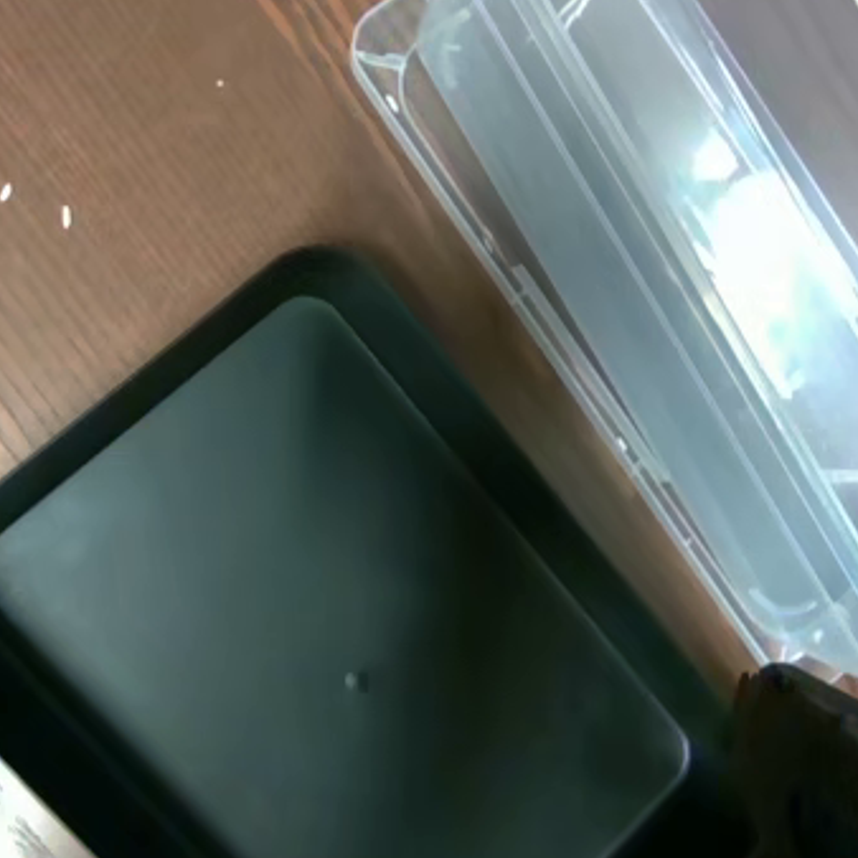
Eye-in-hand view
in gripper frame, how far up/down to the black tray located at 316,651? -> The gripper should go 5.4 inches down.
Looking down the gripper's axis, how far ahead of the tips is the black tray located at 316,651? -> Something like 6.4 inches.
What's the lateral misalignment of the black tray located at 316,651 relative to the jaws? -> Close to 0.6 inches left.
